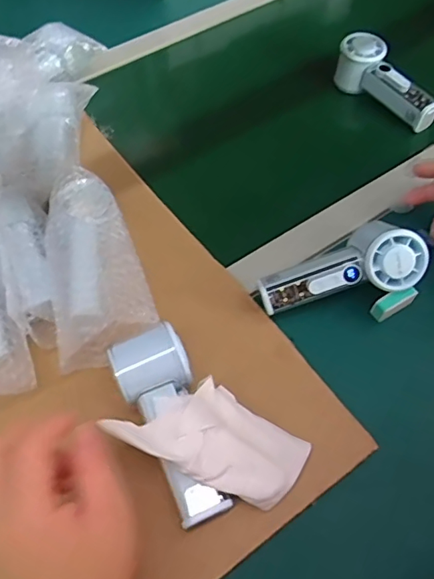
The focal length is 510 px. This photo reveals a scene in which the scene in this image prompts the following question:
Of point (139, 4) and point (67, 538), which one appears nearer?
point (67, 538)

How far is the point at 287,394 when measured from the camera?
0.45m

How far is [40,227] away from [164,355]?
0.20 m

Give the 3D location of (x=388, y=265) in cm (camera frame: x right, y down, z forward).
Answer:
(15.3, -2.2, 46.5)

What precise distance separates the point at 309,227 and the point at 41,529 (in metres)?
0.39

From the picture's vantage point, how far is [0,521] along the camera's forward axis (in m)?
0.29

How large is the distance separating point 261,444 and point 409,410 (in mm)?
146

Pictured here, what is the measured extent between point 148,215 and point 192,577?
34.5 cm

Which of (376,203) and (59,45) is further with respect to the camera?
(59,45)

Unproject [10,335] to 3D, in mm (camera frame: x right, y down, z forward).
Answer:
(-176, 39, 435)

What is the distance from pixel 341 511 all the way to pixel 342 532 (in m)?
0.01

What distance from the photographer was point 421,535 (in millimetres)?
389

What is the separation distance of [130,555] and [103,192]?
1.058 ft

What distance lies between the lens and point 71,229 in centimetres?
47.9

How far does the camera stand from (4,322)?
1.423 feet

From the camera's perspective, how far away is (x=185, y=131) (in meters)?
1.10

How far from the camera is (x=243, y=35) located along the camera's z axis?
2.869 ft

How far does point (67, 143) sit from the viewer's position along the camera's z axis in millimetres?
576

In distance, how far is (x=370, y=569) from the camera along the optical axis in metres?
0.38

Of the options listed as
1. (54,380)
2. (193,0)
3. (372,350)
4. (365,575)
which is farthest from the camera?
(193,0)

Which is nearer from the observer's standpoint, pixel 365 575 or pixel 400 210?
pixel 365 575

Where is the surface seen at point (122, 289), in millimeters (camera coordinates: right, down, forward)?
(-81, 0, 435)

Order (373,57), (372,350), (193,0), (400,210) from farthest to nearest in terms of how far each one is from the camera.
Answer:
(193,0) → (373,57) → (400,210) → (372,350)
